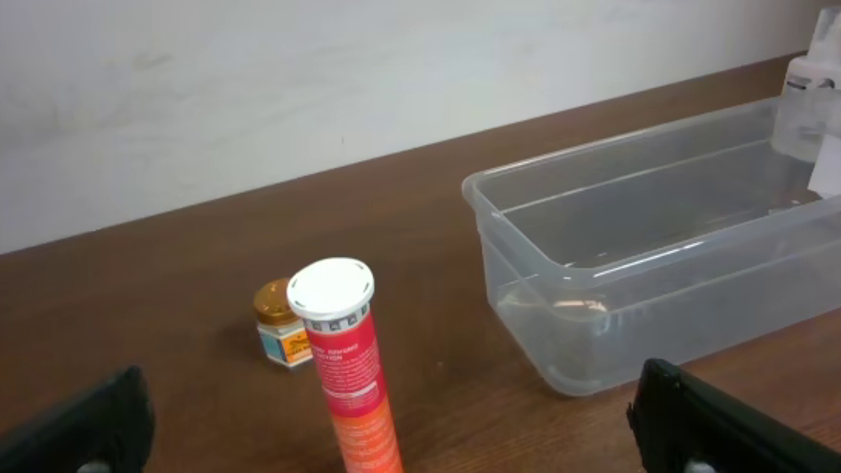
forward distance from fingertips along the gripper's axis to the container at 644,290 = 13.2 cm.
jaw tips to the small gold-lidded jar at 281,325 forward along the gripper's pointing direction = 19.3 cm.
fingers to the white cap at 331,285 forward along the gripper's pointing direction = 8.3 cm.
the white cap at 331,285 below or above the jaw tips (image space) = Above.
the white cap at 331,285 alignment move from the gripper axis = Left 2.3 cm / down 3.3 cm.
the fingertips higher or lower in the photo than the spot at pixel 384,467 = Higher.
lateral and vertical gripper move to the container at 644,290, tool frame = Right 12.2 cm / down 7.0 cm.
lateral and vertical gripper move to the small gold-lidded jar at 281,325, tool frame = Left 7.6 cm / down 14.1 cm.
